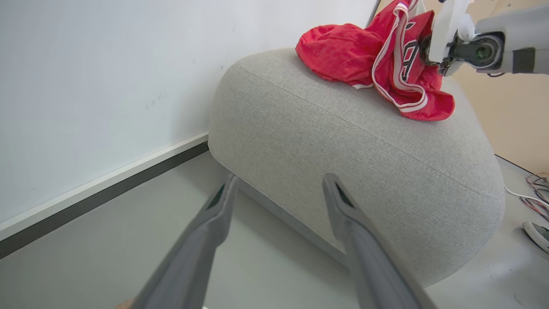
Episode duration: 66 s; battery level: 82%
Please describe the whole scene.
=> A large rounded grey piece of furniture stands on a smooth grey floor near a pale wall. A red cloth item with white trim lies on top of it, with part of a robot arm right beside it. Two dark gripper fingers reach in from the bottom of the picture.
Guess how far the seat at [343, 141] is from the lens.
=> 32.7cm
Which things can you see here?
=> A grey padded seat, a red garment with white trim, part of another robot arm, two gripper fingers, some cables, and part of a shoe.
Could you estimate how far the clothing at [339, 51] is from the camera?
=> 34.3cm
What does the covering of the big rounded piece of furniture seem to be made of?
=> Woven fabric
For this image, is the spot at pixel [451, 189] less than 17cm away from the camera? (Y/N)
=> N
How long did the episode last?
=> 66 seconds
